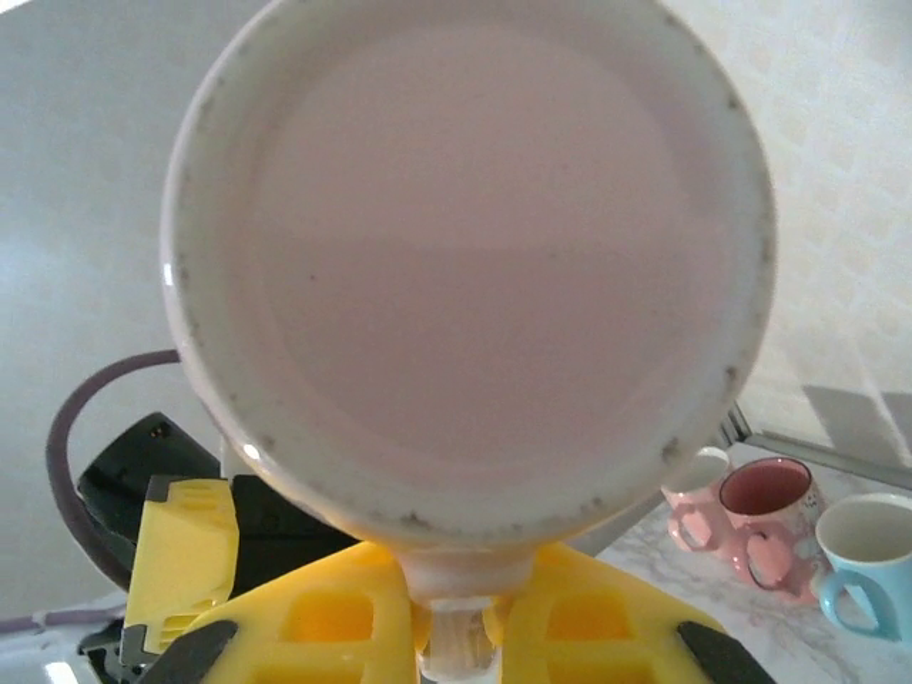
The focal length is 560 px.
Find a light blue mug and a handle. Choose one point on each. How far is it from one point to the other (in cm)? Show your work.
Light blue mug: at (865, 530), depth ≈ 48.6 cm
Handle: at (679, 530), depth ≈ 62.7 cm
Offset in the image plane ≈ 11.7 cm
Depth offset = 62.7 - 48.6 = 14.1 cm
Total distance = √(offset in the image plane² + depth offset²) = √(11.7² + 14.1²) = 18.3 cm
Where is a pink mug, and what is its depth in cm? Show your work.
Location: (771, 498)
Edge pixels: (767, 459), (780, 594)
Size in the image = √((780 - 767)² + (594 - 459)²) = 136 px
True size ≈ 13.0 cm
Distance = focal length × true size / size in the image = 560 × 13.0 / 136 = 53.5 cm
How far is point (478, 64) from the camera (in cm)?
6.0
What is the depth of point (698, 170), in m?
0.060
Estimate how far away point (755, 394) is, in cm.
80.6
